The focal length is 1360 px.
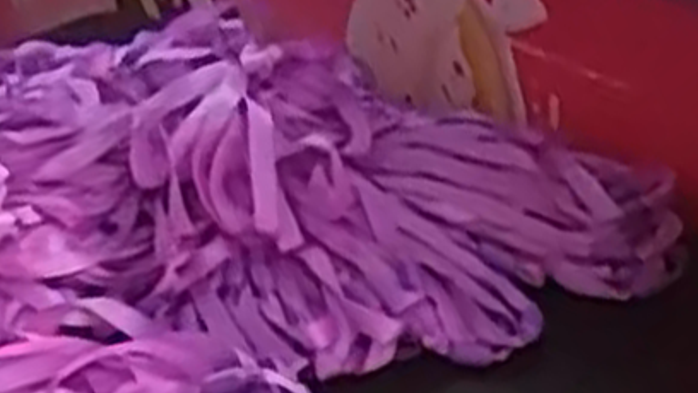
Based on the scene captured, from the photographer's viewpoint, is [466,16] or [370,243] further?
[466,16]

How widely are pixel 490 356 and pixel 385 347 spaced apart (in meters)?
0.039

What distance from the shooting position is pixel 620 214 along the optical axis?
0.563 metres

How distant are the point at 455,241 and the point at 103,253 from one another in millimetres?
143

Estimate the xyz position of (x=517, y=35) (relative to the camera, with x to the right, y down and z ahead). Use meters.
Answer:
(0.081, -0.077, 0.651)

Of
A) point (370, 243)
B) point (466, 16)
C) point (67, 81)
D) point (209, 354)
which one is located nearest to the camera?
point (209, 354)

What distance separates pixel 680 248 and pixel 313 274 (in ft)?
0.491

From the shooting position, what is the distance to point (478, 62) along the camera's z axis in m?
0.684

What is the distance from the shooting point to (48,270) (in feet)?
1.740

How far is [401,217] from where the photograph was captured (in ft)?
1.818

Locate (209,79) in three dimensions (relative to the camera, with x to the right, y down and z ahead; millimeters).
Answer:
(-59, -49, 569)

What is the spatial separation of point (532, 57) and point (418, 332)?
19.0 cm

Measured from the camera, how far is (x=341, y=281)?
1.711 ft

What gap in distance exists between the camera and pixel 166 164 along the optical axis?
1.817ft

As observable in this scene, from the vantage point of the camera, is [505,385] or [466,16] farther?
[466,16]

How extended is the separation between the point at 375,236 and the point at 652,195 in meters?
0.117

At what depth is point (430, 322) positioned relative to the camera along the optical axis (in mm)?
515

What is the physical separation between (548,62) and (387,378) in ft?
0.661

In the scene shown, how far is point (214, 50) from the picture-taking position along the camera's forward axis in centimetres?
59.5

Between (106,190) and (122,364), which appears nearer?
(122,364)

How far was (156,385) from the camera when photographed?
478mm

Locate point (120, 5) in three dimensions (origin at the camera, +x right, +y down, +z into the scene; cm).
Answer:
(-16.1, -13.5, 94.8)

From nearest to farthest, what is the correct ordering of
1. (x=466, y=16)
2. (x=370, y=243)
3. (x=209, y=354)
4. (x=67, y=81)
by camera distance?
(x=209, y=354) < (x=370, y=243) < (x=67, y=81) < (x=466, y=16)
